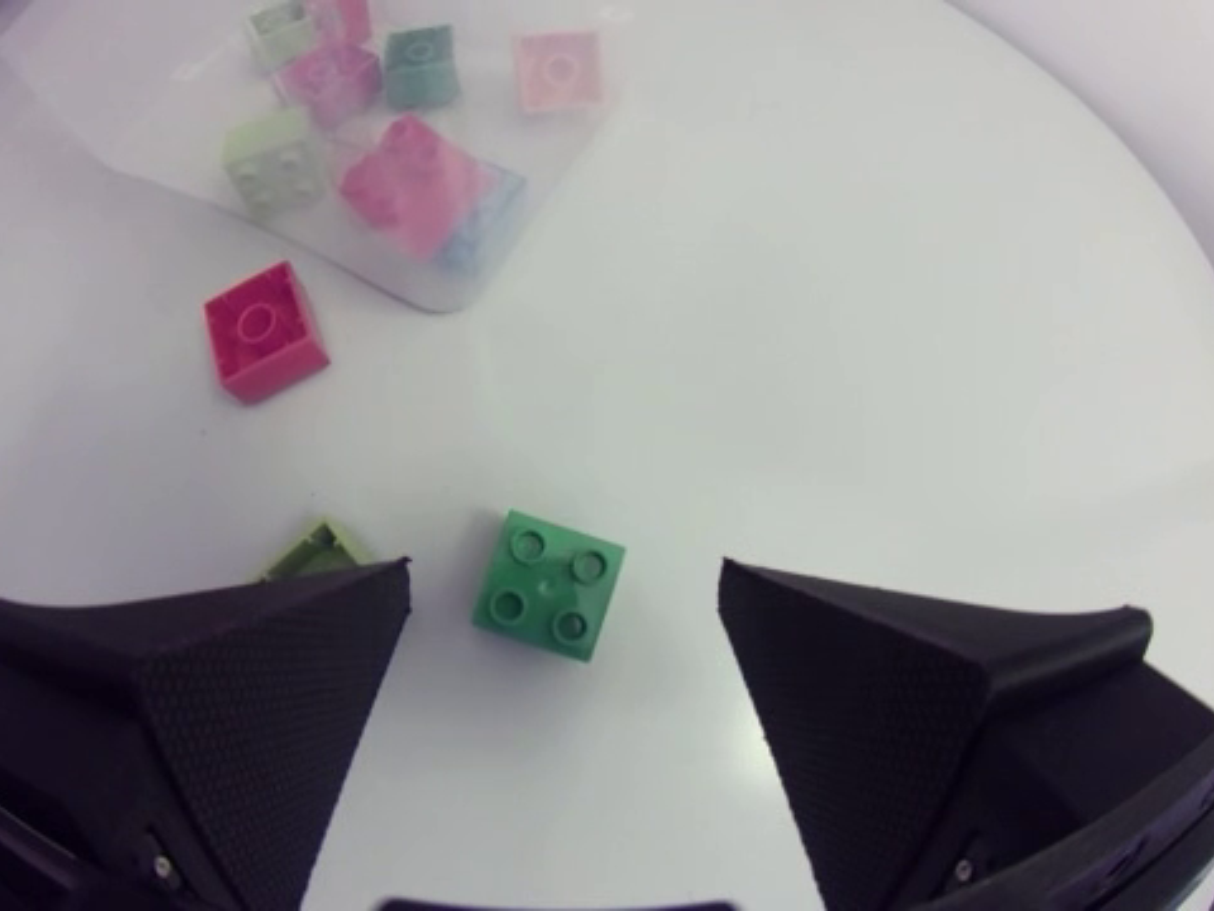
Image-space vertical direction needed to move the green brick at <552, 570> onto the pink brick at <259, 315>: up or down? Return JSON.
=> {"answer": "up"}
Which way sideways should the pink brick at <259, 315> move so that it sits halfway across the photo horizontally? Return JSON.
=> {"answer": "right"}
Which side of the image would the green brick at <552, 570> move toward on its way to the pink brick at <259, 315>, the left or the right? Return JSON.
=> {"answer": "left"}
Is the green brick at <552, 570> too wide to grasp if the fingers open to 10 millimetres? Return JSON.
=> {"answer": true}
